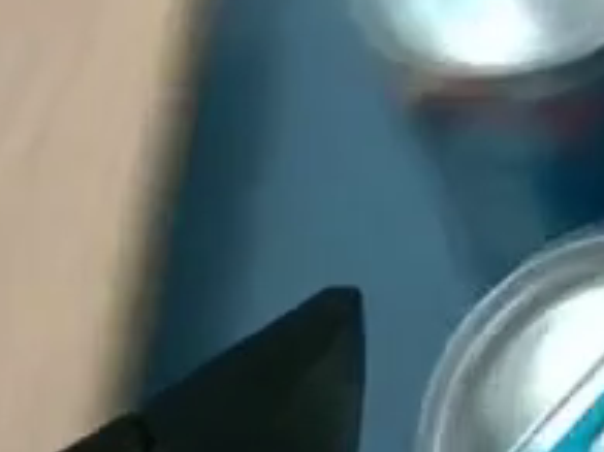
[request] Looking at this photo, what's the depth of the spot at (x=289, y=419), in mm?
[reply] 83 millimetres
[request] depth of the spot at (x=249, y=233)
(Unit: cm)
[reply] 27.5 centimetres
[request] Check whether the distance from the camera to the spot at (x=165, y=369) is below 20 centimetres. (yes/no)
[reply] No
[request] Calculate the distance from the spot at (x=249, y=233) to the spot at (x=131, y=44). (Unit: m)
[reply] 0.057 metres
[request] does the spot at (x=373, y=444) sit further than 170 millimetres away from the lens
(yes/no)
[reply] Yes
